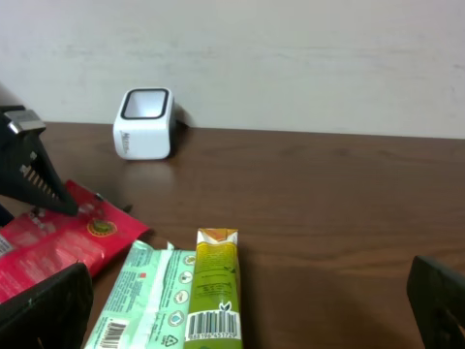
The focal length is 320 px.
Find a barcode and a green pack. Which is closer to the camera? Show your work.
Barcode: at (215, 324), depth ≈ 20.2 cm
Green pack: at (140, 323), depth ≈ 24.2 cm
Depths: 20.2 < 24.2
Closer to the camera: barcode
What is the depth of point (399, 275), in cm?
30.8
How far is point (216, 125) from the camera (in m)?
0.63
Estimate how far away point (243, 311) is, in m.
0.28
